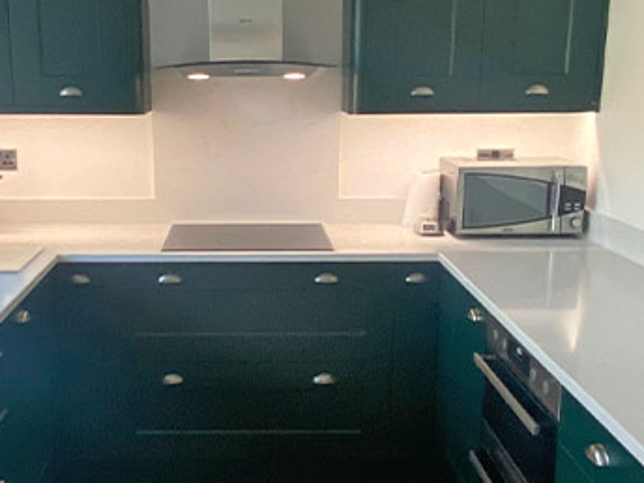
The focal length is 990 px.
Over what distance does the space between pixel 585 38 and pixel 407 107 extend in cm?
65

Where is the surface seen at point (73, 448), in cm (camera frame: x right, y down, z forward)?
(-87, 72, 337)

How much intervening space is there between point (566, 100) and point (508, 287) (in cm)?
105

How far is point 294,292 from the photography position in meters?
3.33

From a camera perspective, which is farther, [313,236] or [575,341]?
[313,236]

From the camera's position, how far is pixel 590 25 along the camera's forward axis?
361 cm

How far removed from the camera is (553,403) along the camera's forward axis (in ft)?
7.30

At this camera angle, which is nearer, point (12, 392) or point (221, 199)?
point (12, 392)

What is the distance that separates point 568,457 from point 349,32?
6.59 ft

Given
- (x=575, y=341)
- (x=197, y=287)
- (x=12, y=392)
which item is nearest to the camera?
(x=575, y=341)

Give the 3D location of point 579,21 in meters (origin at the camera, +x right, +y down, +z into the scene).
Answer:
(0.88, -0.75, 3.61)

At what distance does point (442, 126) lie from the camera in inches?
154

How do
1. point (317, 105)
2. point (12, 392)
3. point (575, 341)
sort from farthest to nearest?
point (317, 105) > point (12, 392) > point (575, 341)

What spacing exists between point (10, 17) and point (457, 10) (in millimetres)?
1544

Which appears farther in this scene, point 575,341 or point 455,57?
point 455,57

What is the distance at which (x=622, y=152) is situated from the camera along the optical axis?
345cm

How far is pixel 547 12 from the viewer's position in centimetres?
359

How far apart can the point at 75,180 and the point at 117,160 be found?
0.18 meters

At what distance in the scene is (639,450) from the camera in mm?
1688

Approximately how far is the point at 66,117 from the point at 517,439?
7.14 ft

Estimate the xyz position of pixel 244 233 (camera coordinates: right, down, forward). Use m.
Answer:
(-0.29, -0.03, 3.66)

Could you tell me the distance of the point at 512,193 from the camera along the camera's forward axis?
3.56m

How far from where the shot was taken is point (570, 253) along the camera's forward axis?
3421 mm
